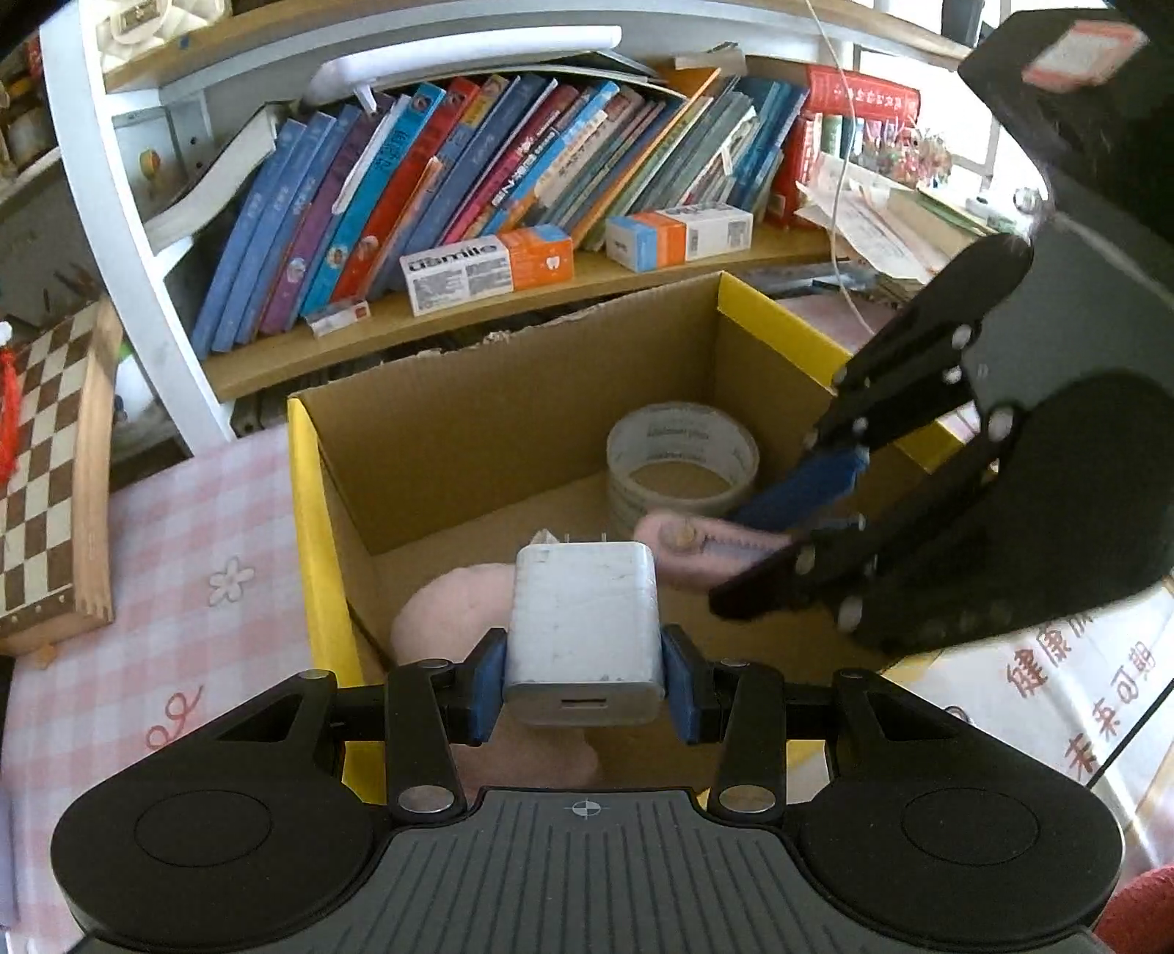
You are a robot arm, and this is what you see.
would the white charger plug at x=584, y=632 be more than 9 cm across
no
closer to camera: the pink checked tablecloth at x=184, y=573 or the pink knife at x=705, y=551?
the pink knife
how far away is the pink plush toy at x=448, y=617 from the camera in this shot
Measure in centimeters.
19.3 cm
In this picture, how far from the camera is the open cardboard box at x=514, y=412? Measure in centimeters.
27.8 cm
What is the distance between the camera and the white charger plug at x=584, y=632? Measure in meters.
0.135 m
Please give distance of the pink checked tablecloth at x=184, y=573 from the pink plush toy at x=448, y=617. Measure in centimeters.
24.7 cm
